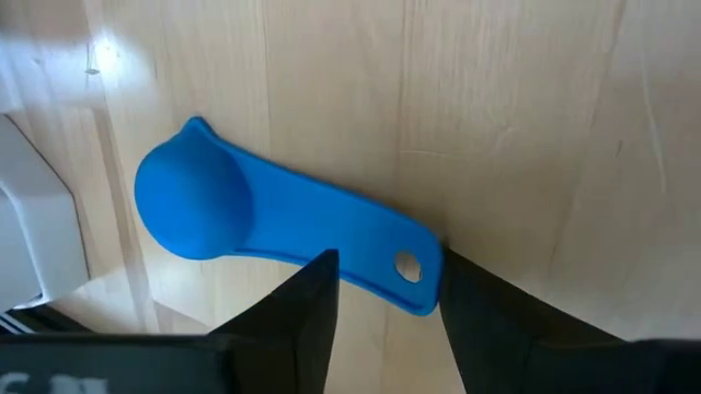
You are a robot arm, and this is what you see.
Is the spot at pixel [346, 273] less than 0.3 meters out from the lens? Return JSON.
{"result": true}

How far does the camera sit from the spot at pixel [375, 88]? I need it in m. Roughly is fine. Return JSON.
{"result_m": 0.10}

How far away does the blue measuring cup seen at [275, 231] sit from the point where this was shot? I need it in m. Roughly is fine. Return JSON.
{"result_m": 0.13}

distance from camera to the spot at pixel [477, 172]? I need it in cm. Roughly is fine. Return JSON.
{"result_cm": 9}

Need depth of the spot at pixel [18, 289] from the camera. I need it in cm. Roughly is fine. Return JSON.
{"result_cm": 20}

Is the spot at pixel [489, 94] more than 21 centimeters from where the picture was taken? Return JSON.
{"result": false}

